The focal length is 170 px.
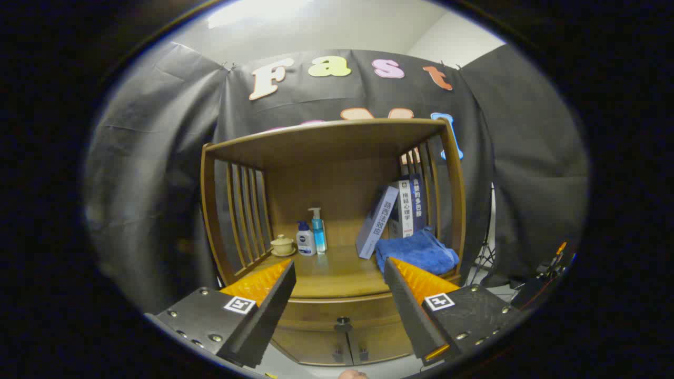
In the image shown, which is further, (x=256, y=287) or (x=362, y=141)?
(x=362, y=141)

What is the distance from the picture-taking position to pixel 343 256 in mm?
530

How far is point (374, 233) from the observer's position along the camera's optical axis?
0.475 meters

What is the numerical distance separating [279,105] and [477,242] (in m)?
1.417

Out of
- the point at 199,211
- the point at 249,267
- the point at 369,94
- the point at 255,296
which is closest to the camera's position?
the point at 255,296

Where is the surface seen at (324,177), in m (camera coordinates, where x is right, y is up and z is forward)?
(-0.062, 0.082, 0.643)

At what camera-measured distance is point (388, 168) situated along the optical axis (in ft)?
2.116

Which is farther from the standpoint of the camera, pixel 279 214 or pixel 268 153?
pixel 279 214

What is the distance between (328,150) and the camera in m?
0.484

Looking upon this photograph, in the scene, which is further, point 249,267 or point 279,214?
point 279,214

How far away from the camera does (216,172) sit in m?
0.664

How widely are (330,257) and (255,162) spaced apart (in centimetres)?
42.5

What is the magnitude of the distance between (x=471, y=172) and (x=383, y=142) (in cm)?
66.0

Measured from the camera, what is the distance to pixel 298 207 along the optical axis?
0.644 meters

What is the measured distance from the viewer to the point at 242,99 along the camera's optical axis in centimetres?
70.0

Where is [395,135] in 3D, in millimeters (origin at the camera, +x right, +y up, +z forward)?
(133, 171, 383)

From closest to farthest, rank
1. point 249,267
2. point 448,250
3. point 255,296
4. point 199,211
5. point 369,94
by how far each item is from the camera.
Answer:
1. point 255,296
2. point 448,250
3. point 249,267
4. point 199,211
5. point 369,94

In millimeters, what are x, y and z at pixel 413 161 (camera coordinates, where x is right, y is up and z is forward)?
(231, 127, 508)

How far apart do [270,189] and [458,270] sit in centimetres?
68.5

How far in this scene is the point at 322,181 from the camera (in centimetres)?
64.4

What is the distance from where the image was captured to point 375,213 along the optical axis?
0.506 m

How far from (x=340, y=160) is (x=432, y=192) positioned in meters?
0.353

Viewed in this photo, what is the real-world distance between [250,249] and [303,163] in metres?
0.384
